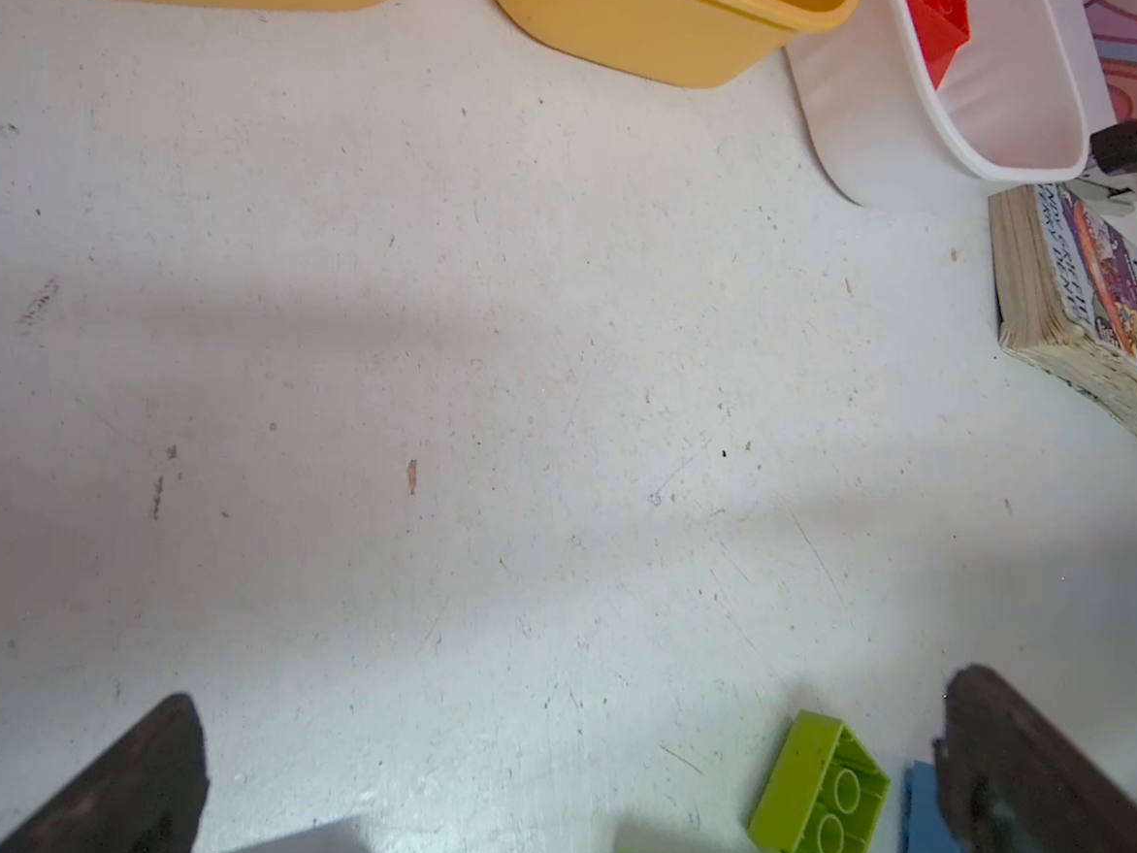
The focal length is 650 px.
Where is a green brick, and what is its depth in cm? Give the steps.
Location: (828, 788)
Edges: (763, 792), (873, 830)
Size in pixels = √((873 - 763)² + (830 - 792)²) = 116 px
True size ≈ 4.1 cm
Distance from the camera = focal length × true size / size in pixels = 650 × 4.1 / 116 = 23.0 cm
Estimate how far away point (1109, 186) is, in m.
0.478
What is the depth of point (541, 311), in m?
0.238
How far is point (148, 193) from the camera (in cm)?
18.3
